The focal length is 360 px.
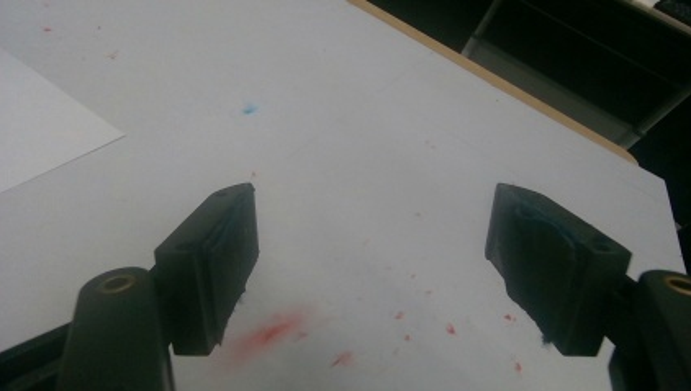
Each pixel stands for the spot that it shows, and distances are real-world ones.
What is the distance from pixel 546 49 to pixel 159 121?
5.473 feet

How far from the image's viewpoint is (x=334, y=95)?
0.28 m

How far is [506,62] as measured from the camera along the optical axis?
1.54 metres

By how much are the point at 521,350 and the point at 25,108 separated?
0.28 metres

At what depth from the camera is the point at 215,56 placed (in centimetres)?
26.7

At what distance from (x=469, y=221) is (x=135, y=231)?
0.19 metres

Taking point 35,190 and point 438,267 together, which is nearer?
point 35,190

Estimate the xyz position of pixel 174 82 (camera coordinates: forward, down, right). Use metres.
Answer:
(0.231, -0.074, -0.112)

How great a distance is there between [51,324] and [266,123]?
0.15 metres

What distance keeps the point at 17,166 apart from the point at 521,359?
0.26 meters

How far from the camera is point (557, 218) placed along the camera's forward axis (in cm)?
7.9

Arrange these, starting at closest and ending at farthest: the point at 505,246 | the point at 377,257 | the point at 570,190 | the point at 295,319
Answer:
the point at 505,246
the point at 295,319
the point at 377,257
the point at 570,190

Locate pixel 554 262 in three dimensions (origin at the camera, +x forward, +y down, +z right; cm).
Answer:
(7.6, 1.4, 4.5)

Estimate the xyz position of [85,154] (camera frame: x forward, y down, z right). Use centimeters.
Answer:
(17.4, -2.0, -12.8)

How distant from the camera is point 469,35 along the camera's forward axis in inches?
60.74

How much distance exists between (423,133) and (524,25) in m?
1.48

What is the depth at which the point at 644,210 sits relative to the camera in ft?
1.10

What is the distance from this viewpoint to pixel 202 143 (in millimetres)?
204

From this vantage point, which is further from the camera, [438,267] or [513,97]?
[513,97]

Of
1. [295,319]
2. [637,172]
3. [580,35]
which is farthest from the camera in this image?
[580,35]

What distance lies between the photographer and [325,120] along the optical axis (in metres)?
0.26

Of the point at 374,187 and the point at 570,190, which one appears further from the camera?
the point at 570,190

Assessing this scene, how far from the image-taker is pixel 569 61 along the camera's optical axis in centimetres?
145.7
